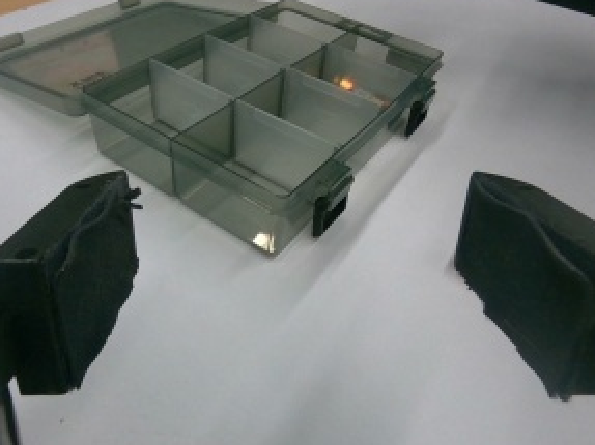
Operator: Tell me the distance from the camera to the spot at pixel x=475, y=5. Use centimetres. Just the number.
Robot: 52.6
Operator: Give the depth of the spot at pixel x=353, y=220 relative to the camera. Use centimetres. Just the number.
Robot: 24.6
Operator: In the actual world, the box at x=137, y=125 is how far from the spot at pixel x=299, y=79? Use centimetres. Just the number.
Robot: 10.2
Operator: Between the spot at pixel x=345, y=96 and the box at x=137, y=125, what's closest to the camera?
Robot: box at x=137, y=125
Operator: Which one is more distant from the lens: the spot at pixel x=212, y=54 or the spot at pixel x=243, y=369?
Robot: spot at pixel x=212, y=54
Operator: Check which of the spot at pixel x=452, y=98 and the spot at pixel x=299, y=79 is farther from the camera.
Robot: spot at pixel x=452, y=98
